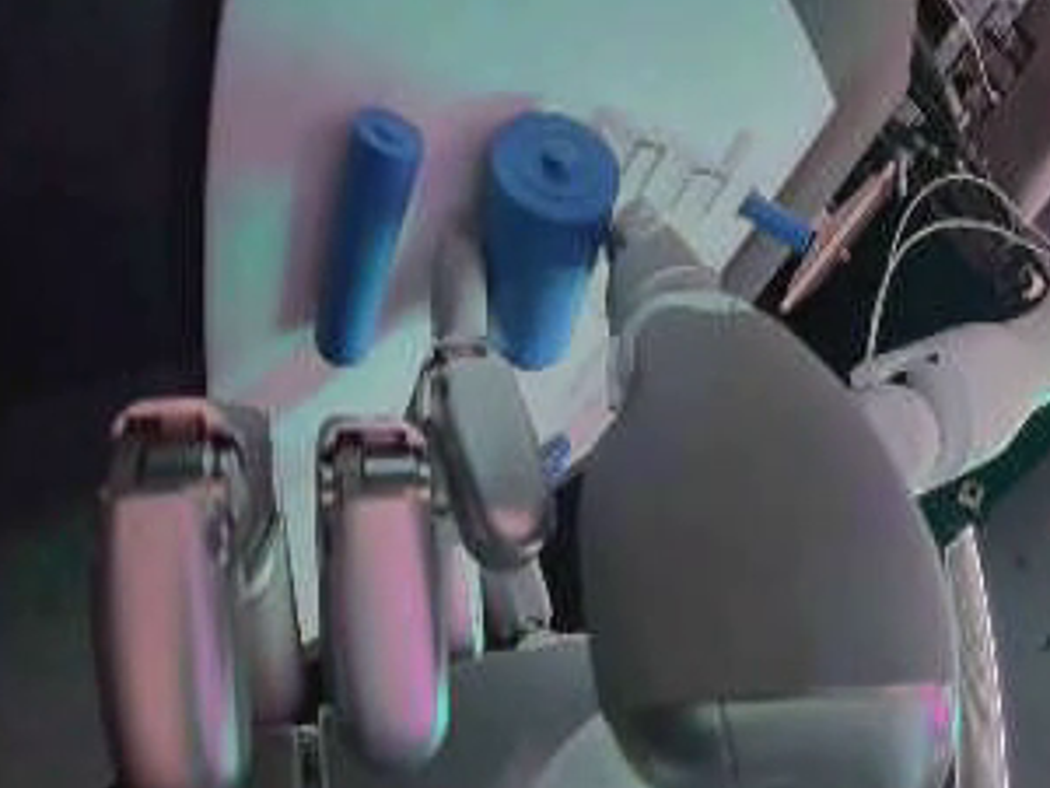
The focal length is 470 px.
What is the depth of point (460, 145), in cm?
10.8
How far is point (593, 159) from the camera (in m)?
0.12
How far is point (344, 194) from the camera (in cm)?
8.4
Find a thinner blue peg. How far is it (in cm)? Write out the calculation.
Pixel: (372, 232)
Edges: (331, 361), (393, 113)
Span in pixels = √((393 - 331)² + (361 - 113)²) = 256 px
Actual span ≈ 4.9 cm
Depth = focal length · actual span / span in pixels = 470 · 4.9 / 256 = 9.0 cm
